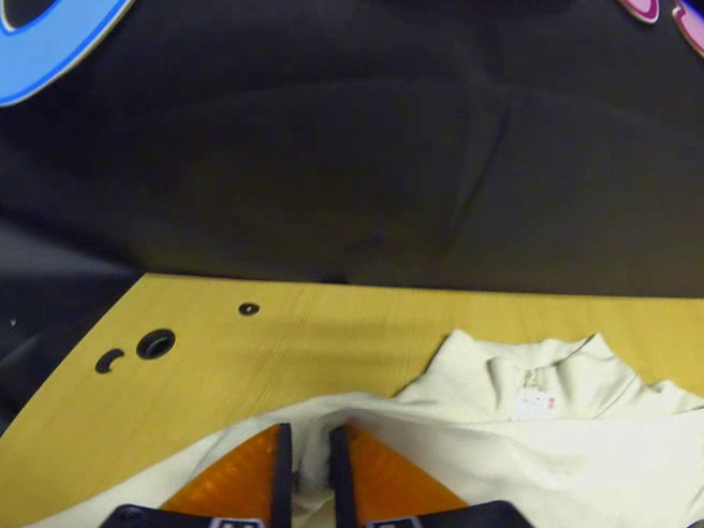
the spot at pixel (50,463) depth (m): 0.18
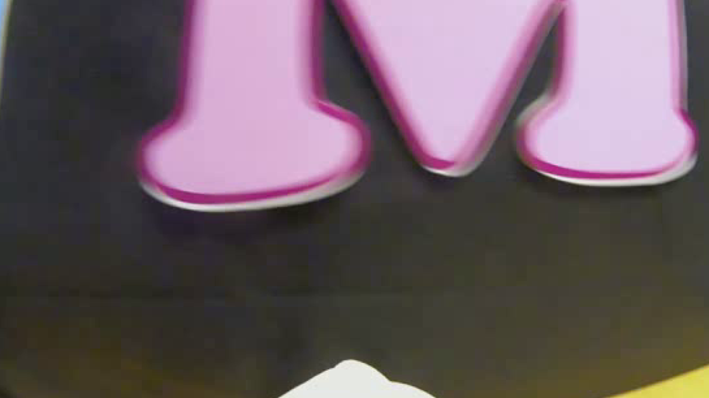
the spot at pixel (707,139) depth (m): 0.23
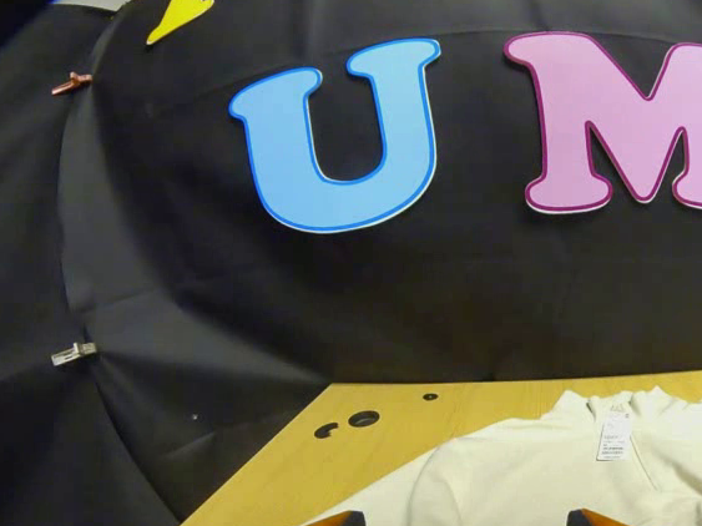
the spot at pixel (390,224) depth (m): 0.58
